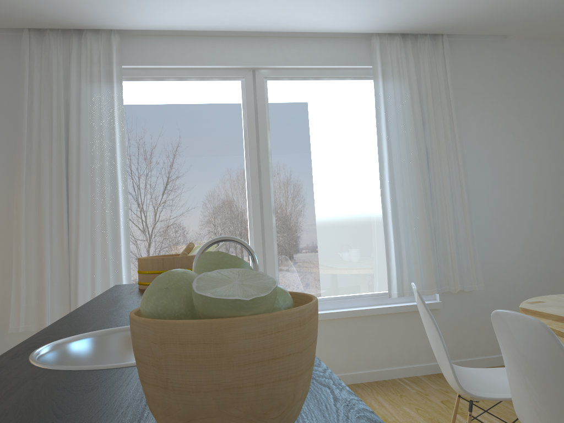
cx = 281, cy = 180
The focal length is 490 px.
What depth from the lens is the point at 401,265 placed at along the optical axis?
3763mm

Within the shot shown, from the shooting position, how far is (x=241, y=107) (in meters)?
3.84

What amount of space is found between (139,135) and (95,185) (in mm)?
517

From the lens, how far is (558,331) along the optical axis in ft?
6.13

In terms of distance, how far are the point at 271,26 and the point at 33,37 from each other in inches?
67.4

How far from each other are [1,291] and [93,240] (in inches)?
27.3

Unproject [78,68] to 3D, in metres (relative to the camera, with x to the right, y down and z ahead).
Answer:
(-1.47, -0.81, 3.52)

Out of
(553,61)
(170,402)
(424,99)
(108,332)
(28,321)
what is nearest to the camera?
(170,402)

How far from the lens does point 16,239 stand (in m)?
3.30

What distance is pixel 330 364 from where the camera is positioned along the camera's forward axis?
3647mm

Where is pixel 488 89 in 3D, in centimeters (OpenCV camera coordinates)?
(175, -78, 415)

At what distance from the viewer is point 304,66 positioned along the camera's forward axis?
12.8ft

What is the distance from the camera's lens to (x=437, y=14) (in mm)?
3630

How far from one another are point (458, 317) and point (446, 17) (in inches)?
92.0

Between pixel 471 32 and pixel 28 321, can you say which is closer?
pixel 28 321

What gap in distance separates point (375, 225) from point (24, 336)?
2.67 meters

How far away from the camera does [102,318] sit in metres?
1.40

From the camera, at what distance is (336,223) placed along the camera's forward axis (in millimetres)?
3875

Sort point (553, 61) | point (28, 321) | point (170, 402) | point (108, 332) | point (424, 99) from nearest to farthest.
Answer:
point (170, 402) < point (108, 332) < point (28, 321) < point (424, 99) < point (553, 61)

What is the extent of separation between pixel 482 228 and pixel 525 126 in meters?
0.97

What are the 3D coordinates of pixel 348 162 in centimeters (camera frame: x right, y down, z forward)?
(54, -15, 395)

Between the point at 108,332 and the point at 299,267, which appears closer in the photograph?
the point at 108,332

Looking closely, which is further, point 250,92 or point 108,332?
point 250,92
